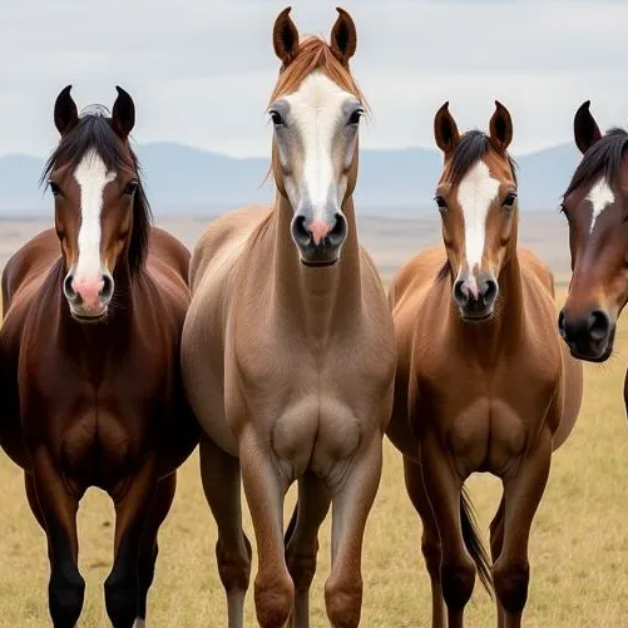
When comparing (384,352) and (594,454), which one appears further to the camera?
(594,454)

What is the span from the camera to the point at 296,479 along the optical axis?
1654 cm

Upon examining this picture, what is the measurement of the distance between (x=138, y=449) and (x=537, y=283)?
3.60 meters

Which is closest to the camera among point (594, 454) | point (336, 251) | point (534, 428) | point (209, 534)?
point (336, 251)

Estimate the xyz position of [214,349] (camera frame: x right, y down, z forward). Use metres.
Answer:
(-0.47, 0.17, 16.97)

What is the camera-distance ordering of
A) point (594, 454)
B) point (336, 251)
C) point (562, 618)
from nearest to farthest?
point (336, 251)
point (562, 618)
point (594, 454)

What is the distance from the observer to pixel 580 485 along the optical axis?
34.7 meters

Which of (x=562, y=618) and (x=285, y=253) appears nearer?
(x=285, y=253)

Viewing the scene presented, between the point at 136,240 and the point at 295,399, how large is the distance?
1363 millimetres

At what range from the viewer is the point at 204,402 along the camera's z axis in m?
16.8

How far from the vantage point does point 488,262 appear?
51.2 ft

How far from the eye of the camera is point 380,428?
15973mm

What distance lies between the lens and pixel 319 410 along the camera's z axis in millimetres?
15588

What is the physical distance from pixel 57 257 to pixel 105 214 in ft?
12.3

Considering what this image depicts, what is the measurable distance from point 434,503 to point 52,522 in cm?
209

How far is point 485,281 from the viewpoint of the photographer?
15354 millimetres

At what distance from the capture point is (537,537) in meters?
29.5

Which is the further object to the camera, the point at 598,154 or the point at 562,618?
the point at 562,618

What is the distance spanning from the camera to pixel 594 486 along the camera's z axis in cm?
3442

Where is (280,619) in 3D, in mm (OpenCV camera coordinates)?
(-146, 1320, 15464)

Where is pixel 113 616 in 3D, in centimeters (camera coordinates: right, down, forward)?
(-90, 135, 1604)

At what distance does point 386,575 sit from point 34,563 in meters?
2.92

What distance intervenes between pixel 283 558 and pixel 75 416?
44.1 inches
